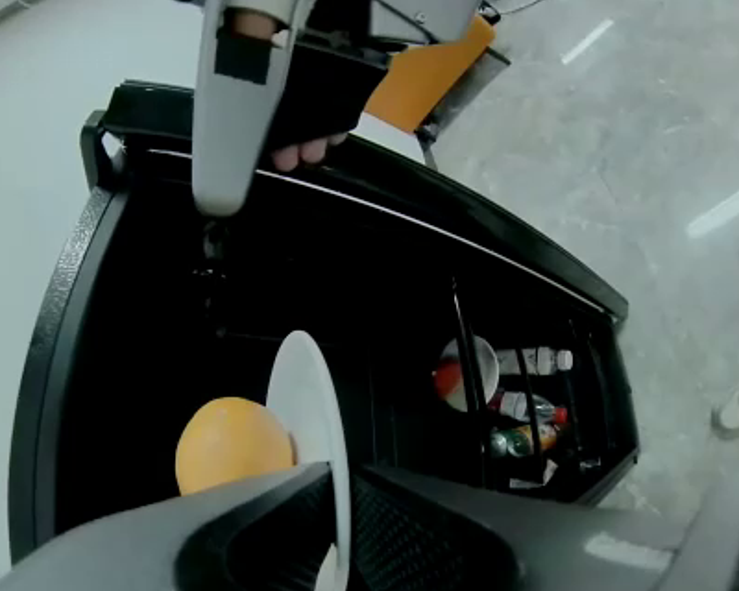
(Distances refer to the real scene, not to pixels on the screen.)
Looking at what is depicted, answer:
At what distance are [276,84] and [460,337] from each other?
312mm

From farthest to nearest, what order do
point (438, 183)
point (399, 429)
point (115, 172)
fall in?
point (399, 429)
point (438, 183)
point (115, 172)

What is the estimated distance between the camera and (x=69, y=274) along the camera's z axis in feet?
0.384

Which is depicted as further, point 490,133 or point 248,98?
point 490,133

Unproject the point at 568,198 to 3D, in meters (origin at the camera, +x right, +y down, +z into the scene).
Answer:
(0.647, -0.323, 0.825)

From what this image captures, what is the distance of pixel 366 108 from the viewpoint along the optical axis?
1.240 metres

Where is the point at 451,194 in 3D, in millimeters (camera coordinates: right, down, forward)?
(86, -105, 287)

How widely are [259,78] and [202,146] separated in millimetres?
34

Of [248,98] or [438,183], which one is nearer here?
[248,98]

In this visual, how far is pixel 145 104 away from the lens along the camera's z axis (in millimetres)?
149

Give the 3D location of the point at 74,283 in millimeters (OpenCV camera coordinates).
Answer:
(-181, -14, 117)

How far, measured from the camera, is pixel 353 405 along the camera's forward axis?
44.7 centimetres

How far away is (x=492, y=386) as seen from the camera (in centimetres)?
47.2

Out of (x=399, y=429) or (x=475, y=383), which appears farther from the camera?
(x=399, y=429)

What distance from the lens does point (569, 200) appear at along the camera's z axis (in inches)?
32.20

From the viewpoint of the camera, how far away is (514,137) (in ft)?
3.356

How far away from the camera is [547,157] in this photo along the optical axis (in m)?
0.896

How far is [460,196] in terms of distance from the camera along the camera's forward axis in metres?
0.292

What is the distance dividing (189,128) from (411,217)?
21.4cm

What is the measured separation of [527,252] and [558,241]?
0.630m

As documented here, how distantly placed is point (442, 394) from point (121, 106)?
61.3 cm

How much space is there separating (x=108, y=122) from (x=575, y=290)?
65.0 centimetres

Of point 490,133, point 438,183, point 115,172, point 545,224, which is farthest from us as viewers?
point 490,133
